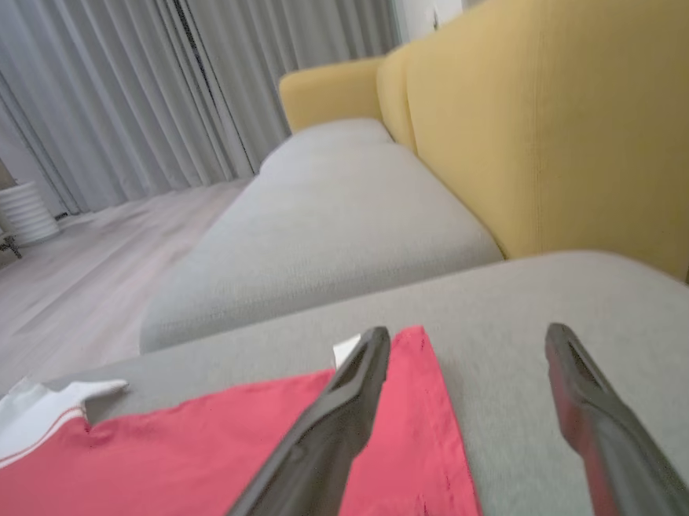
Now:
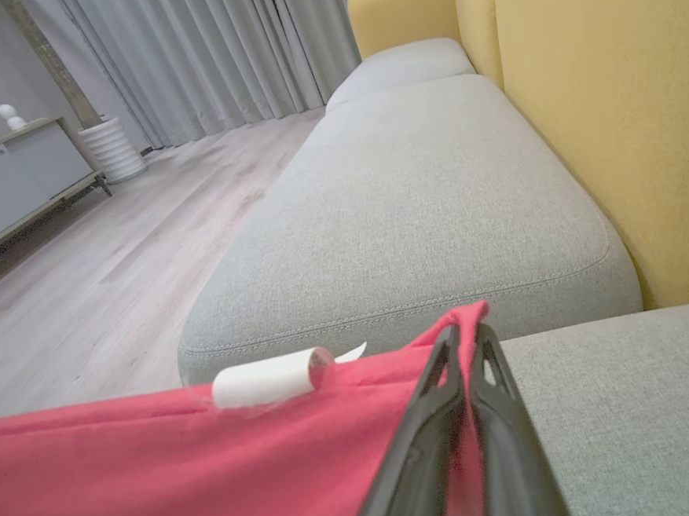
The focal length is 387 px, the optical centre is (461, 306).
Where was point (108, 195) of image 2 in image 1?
[17, 257]
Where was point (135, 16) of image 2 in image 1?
[62, 87]
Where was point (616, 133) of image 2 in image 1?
[482, 167]
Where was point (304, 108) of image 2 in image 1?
[233, 177]
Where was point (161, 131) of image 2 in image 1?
[79, 197]
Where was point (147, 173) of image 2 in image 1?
[62, 235]
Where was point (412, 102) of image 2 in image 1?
[339, 161]
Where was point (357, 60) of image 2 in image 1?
[287, 134]
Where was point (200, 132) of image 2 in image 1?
[122, 198]
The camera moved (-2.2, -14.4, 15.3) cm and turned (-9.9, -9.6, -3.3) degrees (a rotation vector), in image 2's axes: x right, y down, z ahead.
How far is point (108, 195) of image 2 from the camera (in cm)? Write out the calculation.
In image 1: (17, 257)
Lens distortion: too large to triangulate
Depth by eye: about 237.1 cm
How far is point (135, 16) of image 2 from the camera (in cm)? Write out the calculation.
In image 1: (62, 87)
Lens distortion: too large to triangulate
Depth by eye: about 259.5 cm
